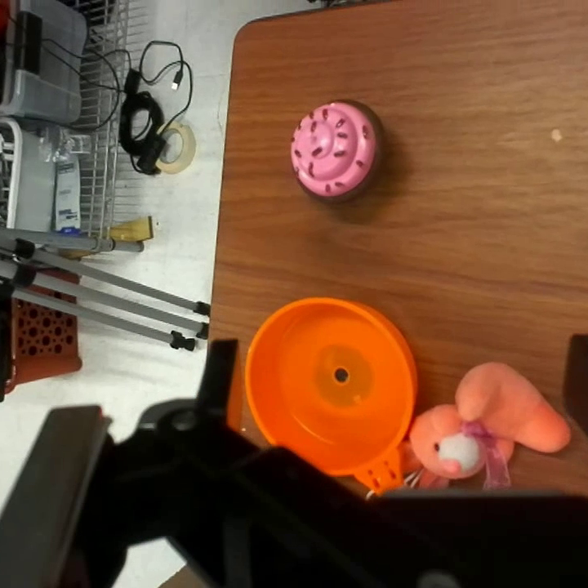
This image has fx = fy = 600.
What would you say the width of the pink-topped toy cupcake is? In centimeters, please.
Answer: 4 cm
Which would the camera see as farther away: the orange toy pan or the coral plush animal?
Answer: the orange toy pan
